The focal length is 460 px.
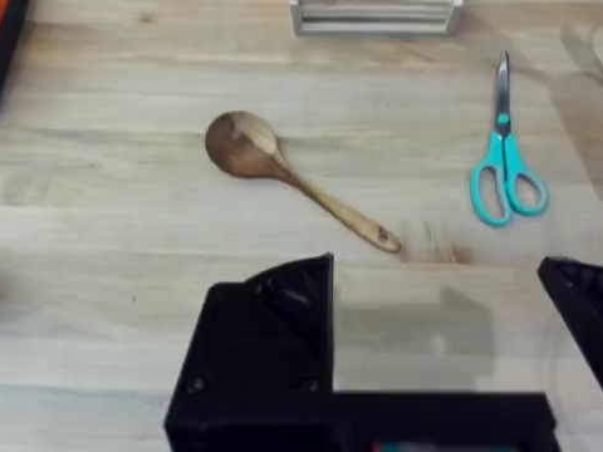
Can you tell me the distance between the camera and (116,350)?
1.531 feet

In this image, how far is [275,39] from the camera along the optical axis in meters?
0.539

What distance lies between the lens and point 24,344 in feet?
1.561

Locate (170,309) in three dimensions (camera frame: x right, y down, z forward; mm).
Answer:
(-131, 84, 472)

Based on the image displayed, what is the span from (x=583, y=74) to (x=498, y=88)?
10.1cm

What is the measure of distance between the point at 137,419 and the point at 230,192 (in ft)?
0.790

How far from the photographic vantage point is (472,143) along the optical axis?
487 mm

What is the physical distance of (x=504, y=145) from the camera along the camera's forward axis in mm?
473

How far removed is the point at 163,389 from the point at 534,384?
0.358 m

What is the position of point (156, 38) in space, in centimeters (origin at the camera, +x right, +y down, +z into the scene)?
(-16.8, -21.9, 55.1)

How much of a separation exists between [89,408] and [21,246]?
0.183m

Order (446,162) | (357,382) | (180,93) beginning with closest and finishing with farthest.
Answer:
(357,382), (446,162), (180,93)

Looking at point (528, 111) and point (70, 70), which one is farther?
point (70, 70)

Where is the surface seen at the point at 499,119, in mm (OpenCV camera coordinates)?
(213, -114, 480)

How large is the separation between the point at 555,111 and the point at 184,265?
435 mm

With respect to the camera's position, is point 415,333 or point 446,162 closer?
point 415,333

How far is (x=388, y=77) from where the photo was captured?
1.690 feet

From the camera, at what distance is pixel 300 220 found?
0.483 meters

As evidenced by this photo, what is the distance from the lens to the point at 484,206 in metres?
0.467

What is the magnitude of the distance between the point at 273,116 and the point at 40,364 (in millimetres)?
346

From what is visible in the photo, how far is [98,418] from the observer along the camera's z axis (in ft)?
1.487

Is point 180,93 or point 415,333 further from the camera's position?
point 180,93

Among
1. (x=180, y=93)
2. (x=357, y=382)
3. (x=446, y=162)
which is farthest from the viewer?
(x=180, y=93)
